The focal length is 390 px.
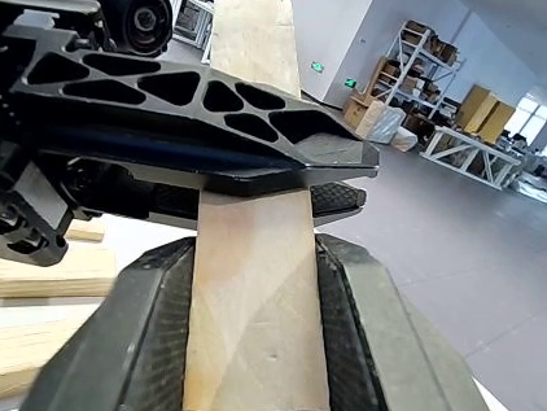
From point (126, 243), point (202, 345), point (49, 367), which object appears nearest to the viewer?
point (49, 367)

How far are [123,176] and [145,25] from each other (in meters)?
0.13

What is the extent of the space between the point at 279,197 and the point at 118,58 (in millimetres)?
55

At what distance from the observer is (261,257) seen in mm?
89

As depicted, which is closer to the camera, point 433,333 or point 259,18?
point 433,333

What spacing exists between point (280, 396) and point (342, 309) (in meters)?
0.02

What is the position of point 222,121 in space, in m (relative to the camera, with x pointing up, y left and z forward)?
(0.020, 0.012, 0.094)

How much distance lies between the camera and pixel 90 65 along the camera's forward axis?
10.1 cm

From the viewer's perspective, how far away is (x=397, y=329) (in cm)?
6.3

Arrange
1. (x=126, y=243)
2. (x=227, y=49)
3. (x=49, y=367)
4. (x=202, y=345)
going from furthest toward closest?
(x=126, y=243)
(x=227, y=49)
(x=202, y=345)
(x=49, y=367)

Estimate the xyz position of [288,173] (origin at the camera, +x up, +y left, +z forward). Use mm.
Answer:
(8, -4, 96)

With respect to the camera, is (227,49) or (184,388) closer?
(184,388)

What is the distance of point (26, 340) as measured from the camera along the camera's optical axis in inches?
8.76

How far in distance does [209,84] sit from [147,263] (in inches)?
1.99

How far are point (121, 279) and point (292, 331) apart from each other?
0.118 feet

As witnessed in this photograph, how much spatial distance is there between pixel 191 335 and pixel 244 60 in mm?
73

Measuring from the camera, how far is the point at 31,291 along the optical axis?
0.890ft

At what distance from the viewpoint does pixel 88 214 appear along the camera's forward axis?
12.8 centimetres

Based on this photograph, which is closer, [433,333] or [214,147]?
[433,333]

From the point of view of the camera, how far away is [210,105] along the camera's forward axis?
4.10 inches

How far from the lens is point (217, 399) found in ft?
0.24

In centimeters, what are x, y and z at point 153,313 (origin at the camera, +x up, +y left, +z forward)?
(-1.8, 2.0, 6.4)

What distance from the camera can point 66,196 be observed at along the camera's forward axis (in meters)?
0.11
